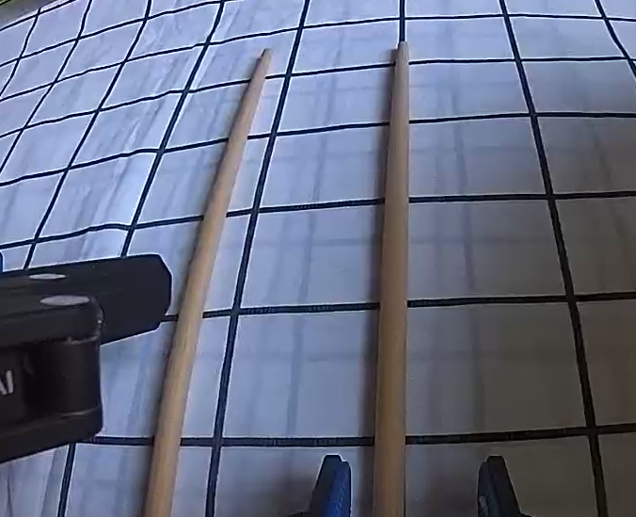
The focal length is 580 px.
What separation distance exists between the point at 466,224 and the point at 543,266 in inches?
1.06

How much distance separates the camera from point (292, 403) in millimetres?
146

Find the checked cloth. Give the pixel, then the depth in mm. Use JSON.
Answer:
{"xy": [596, 230], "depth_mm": 159}

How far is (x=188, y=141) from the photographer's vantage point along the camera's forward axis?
224 mm

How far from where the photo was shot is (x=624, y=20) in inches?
9.00

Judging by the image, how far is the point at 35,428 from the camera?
0.075m

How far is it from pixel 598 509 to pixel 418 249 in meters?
0.089

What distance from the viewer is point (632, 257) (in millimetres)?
150

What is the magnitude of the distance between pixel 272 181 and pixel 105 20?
0.199 meters

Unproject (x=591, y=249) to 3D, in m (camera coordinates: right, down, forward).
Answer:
(0.078, -0.004, 0.155)

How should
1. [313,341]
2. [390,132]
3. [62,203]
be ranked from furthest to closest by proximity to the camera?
[62,203]
[390,132]
[313,341]

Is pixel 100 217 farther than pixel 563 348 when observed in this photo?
Yes

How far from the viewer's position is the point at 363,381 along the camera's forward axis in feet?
0.477

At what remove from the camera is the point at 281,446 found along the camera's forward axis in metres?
0.139

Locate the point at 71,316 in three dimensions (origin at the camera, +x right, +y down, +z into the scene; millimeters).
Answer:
(-36, 7, 79)

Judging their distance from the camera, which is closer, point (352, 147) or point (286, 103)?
point (352, 147)

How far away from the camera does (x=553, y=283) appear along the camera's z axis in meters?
0.151

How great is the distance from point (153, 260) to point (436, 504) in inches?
3.51
